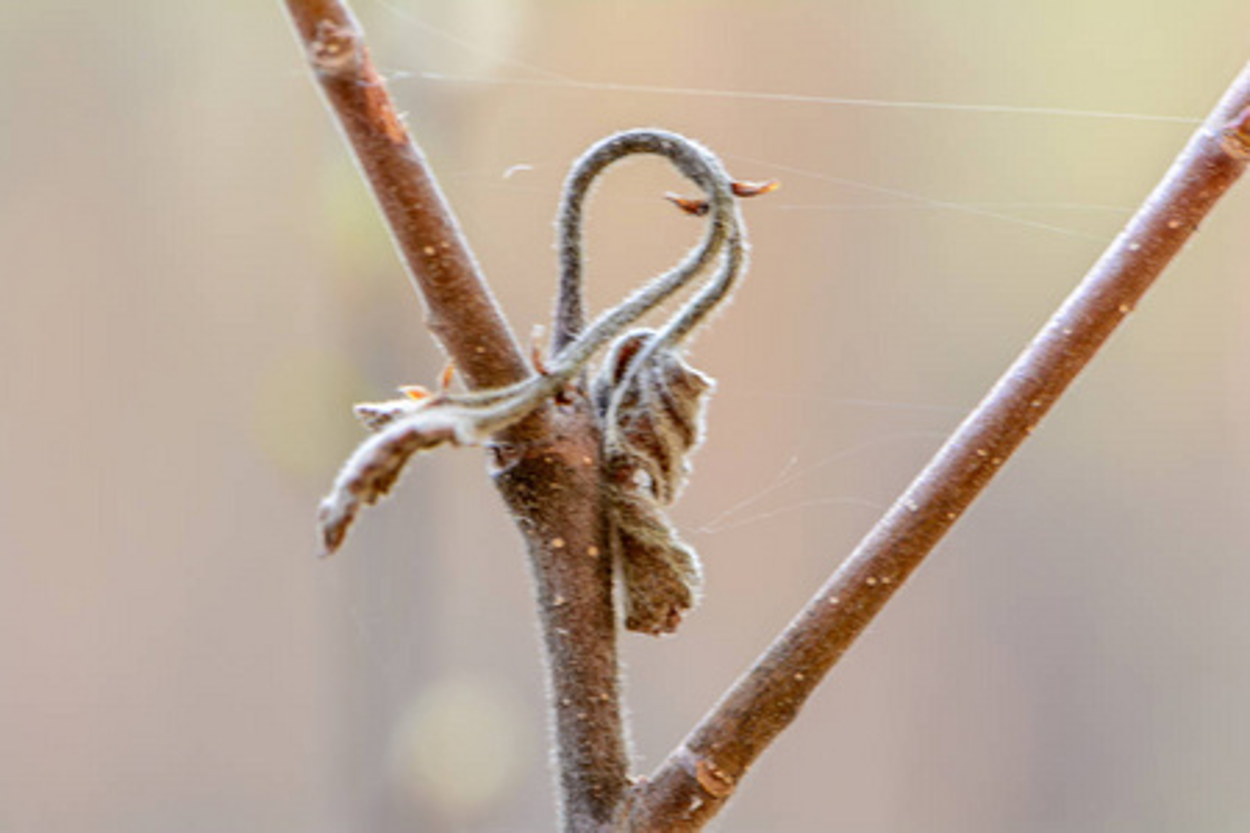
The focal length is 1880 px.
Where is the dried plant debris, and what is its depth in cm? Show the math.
Location: (620, 387)
Opposite edges: (326, 553), (731, 181)
Apparent size = √((731 − 326)² + (553 − 181)²) = 550 px
True size ≈ 4.0 cm
Distance = focal length × true size / apparent size = 1880 × 4.0 / 550 = 13.7 cm
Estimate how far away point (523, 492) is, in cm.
13.7
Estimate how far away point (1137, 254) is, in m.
0.140
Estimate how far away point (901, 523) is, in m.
0.140
